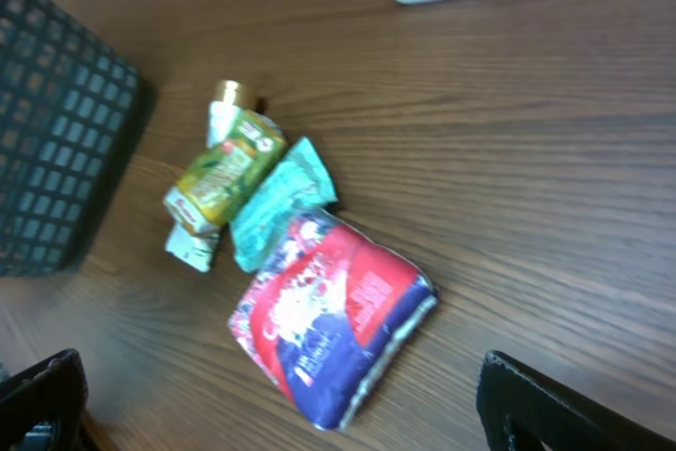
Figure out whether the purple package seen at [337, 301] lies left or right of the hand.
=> right
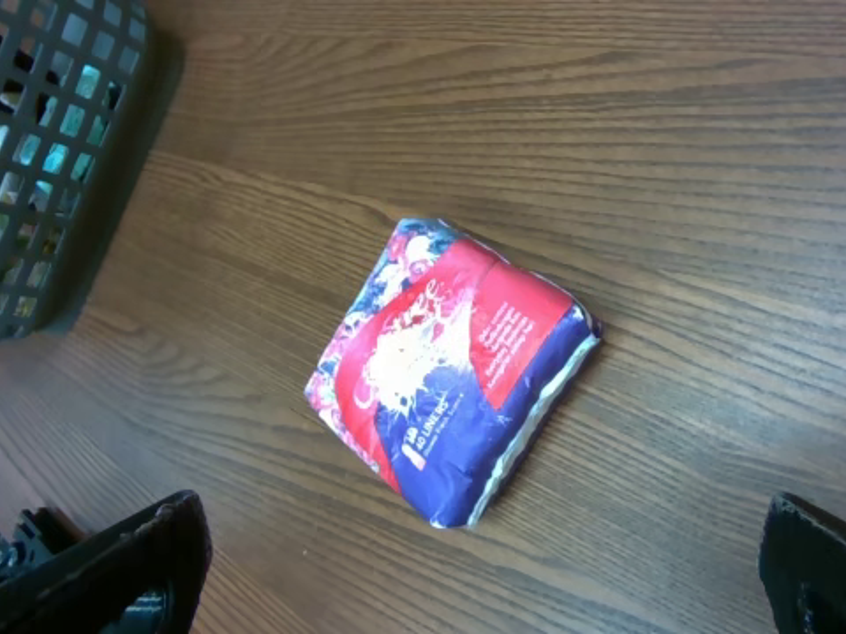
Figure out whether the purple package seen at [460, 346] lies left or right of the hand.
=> left
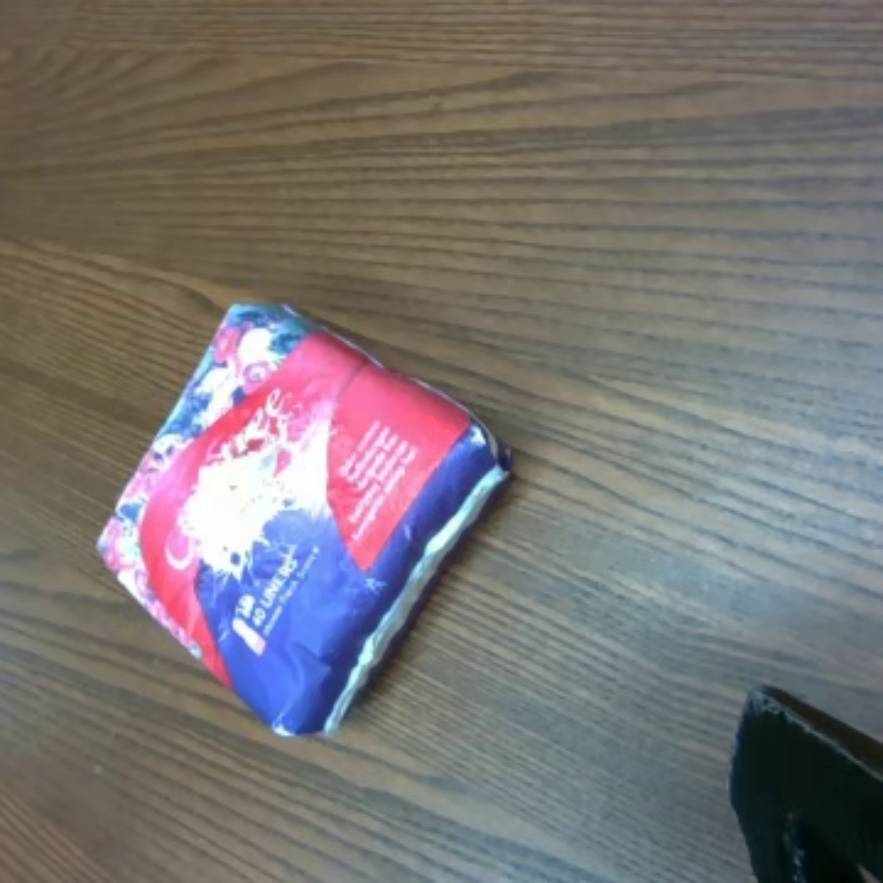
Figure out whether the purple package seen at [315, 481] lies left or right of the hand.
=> left
